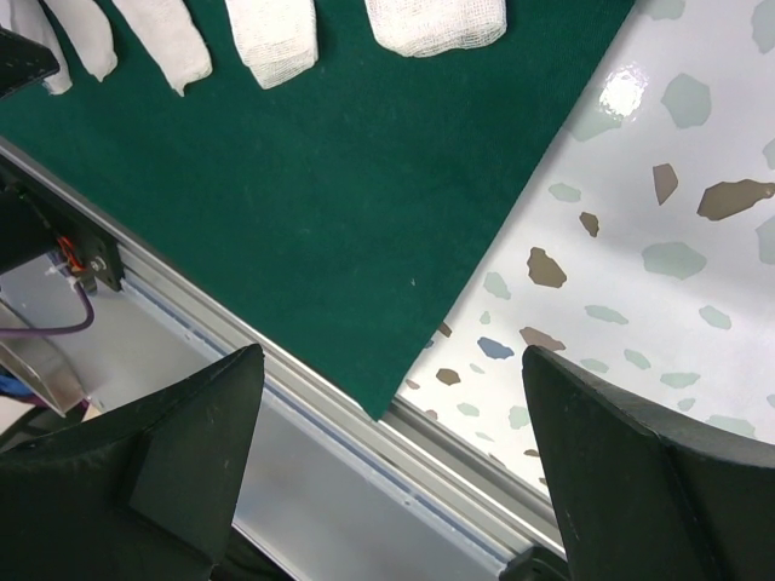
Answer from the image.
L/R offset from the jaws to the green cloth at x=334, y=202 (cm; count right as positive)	-2.9
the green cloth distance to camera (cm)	23.4
